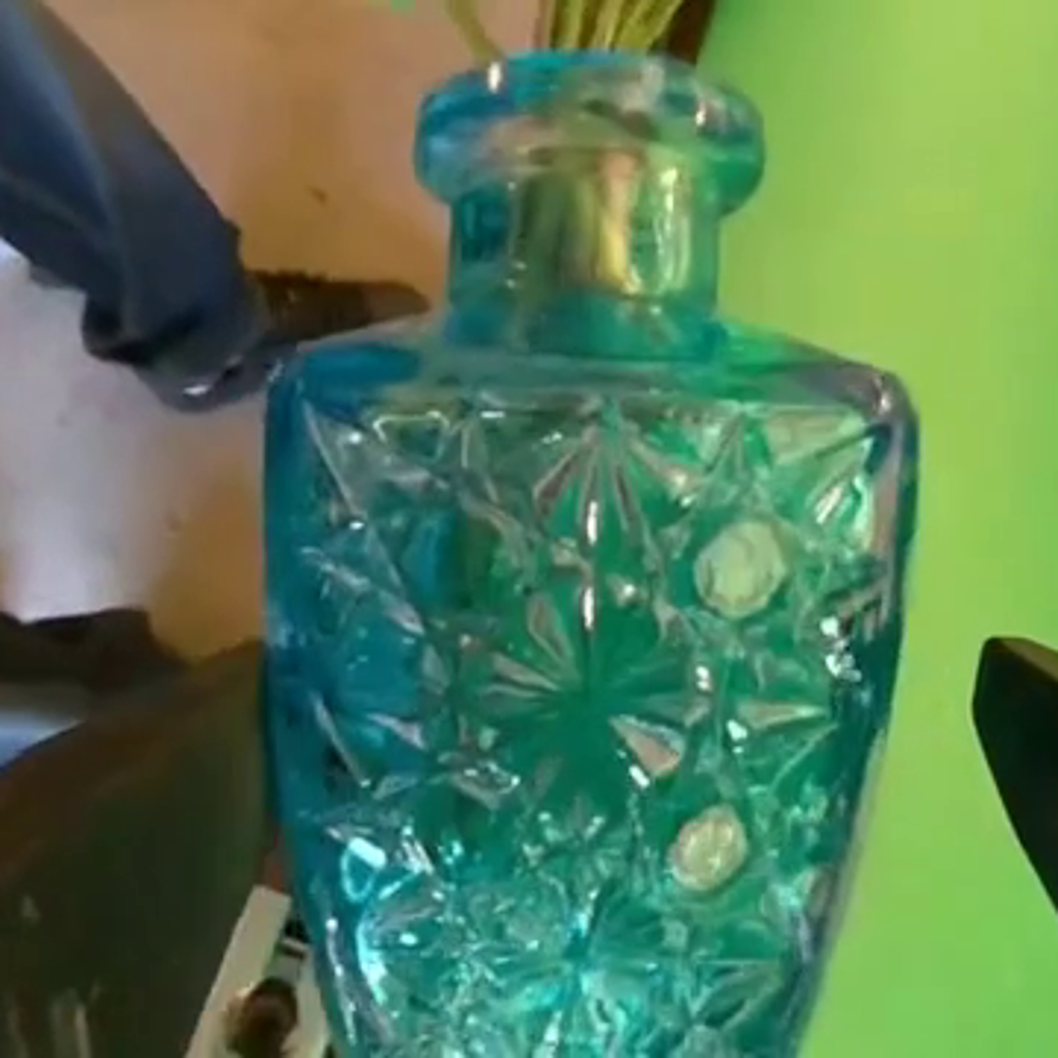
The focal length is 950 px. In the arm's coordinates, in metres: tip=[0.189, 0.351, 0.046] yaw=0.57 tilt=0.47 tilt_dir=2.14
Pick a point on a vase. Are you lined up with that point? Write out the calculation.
Vase: pixel (592, 480)
Going straight down, the gripper lands at: (649, 691)
Gap right in the image: about -0.008 m
Gap up in the image: about 0.019 m
Image right, in the arm's axes = (cos(yaw), sin(yaw)) = (cos(0.57), sin(0.57)) = (0.842, 0.540)
Image up, in the arm's axes = (-sin(yaw), cos(yaw)) = (-0.540, 0.842)
Move = gap right * image right + gap up * image up = -0.008 * (0.842, 0.540) + 0.019 * (-0.540, 0.842) = (-0.017, 0.012) m
Goal = tip + move = (0.189, 0.351) + (-0.017, 0.012) = (0.172, 0.363) m
Distance to move = sqrt((-0.017)^2 + 0.012^2) = 0.021 m
Lined up (within 0.02 m)? 0.021 >= 0.02, so no
